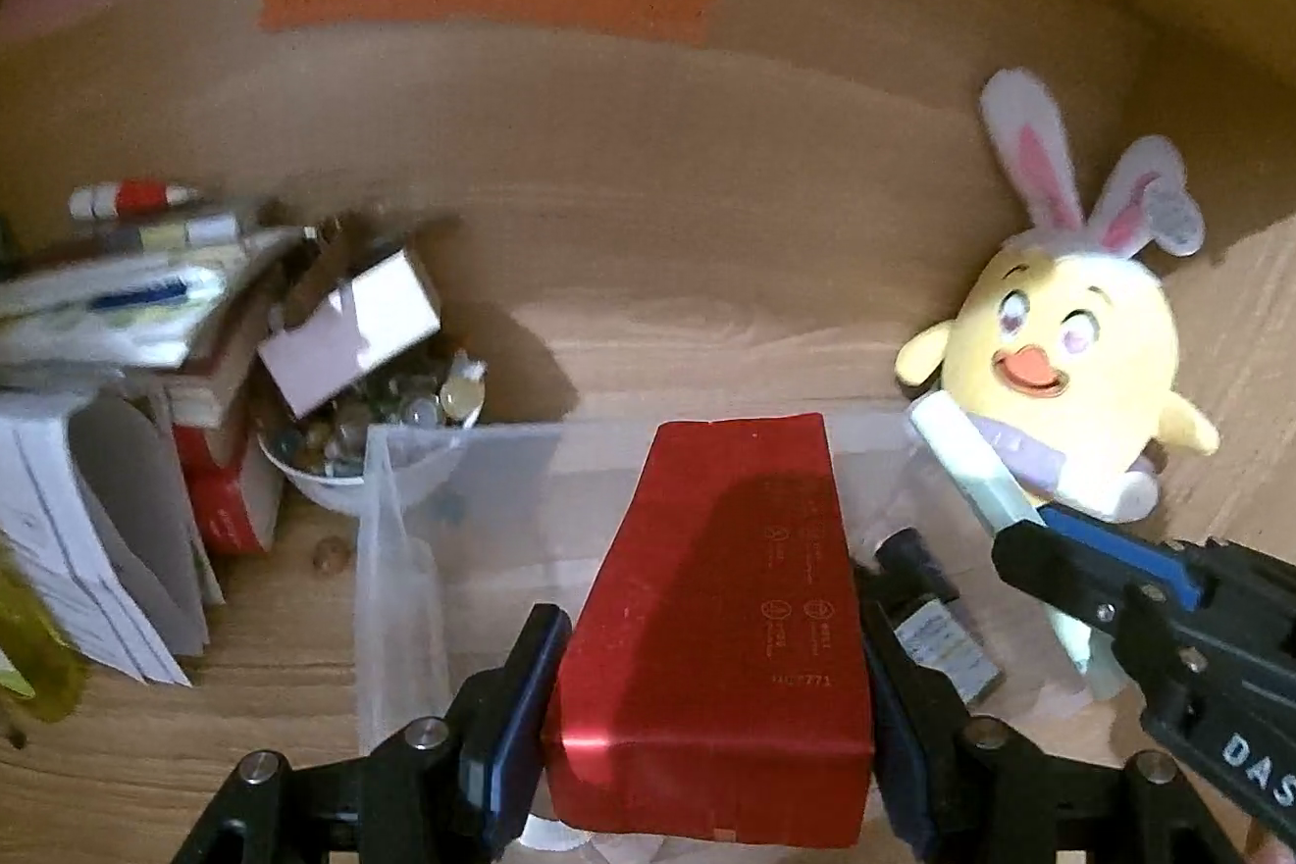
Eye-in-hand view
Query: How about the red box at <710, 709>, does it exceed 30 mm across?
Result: Yes.
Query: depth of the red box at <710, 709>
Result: The distance from the camera to the red box at <710, 709> comes out to 89 mm.
